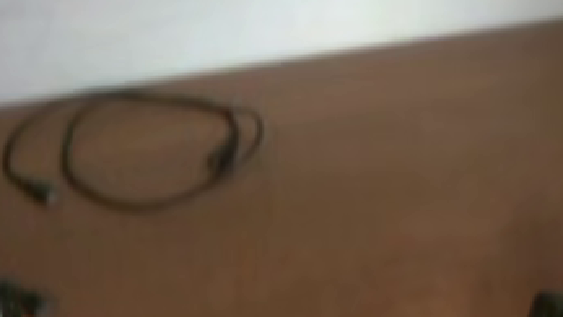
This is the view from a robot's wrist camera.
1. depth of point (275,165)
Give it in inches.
About 21.9 inches.
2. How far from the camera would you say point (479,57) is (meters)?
About 0.737 meters.
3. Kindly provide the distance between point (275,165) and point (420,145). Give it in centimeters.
About 16.1 centimeters.
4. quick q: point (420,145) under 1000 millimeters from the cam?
Yep.
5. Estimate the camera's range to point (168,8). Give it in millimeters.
About 649 millimeters.
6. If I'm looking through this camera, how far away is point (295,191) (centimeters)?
About 52.5 centimeters.
